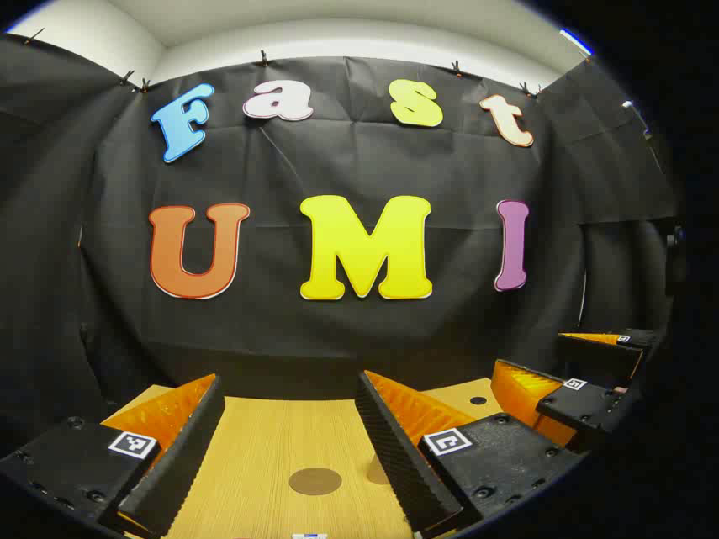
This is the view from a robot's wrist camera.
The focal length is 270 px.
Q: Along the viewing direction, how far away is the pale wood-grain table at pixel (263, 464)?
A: 336 millimetres.
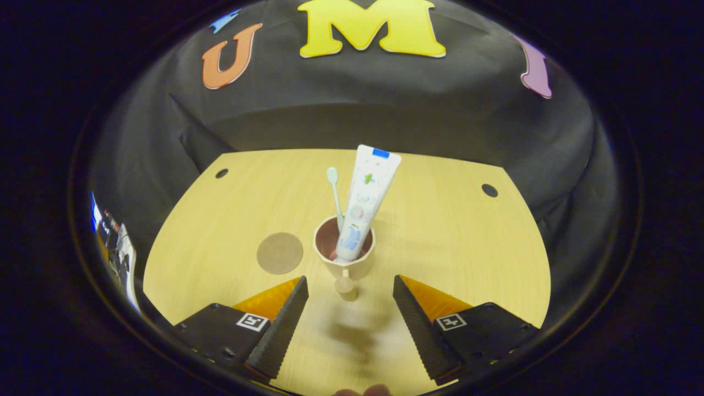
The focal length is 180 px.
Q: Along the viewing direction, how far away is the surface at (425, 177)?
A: 419 millimetres.
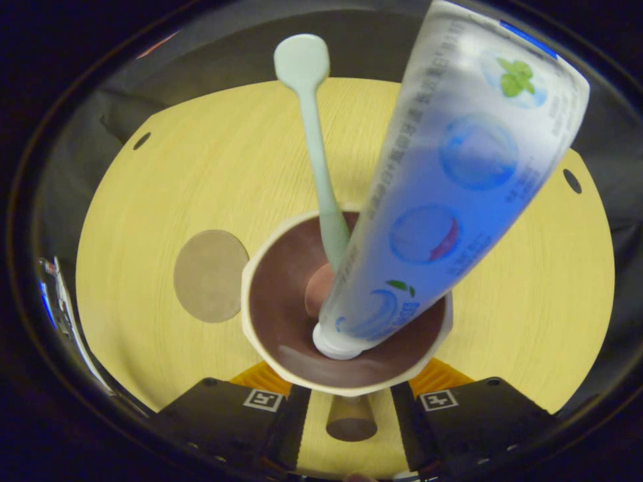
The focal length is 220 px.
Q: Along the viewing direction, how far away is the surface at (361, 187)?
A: 189 millimetres.
